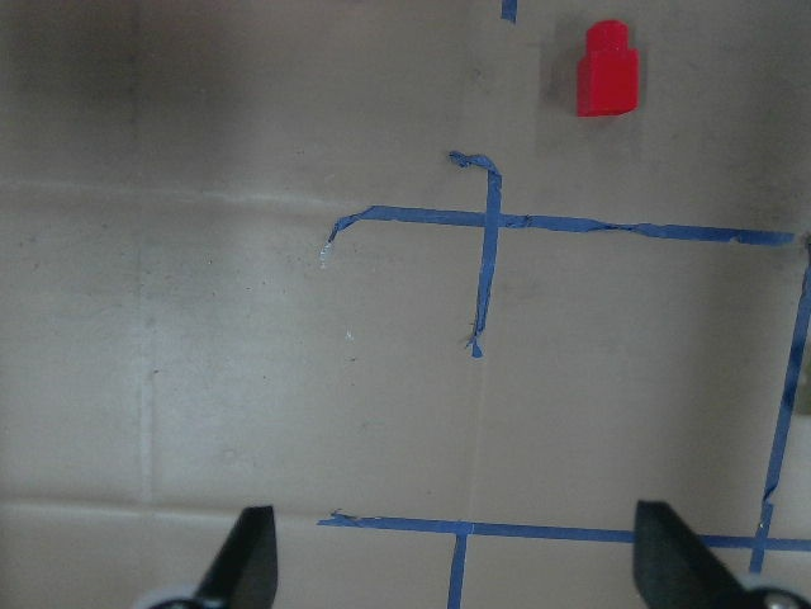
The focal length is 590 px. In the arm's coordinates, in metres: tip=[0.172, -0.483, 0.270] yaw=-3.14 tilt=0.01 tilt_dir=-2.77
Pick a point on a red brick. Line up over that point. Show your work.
Red brick: pixel (606, 71)
Going straight down, the gripper lands at: (422, 341)
Offset right in the image ≈ 0.121 m
Offset up in the image ≈ 0.181 m
Image right, in the arm's axes = (cos(yaw), sin(yaw)) = (cos(-3.14), sin(-3.14)) = (-1.000, -0.002)
Image up, in the arm's axes = (-sin(yaw), cos(yaw)) = (0.002, -1.000)
Move = offset right · image right + offset up · image up = 0.121 · (-1.000, -0.002) + 0.181 · (0.002, -1.000) = (-0.121, -0.181) m
Target = tip + move = (0.172, -0.483) + (-0.121, -0.181) = (0.051, -0.664) m
Length of the move = √((-0.121)² + (-0.181)²) = 0.218 m
Lined up already (within 0.02 m)? 0.218 ≥ 0.02, so no
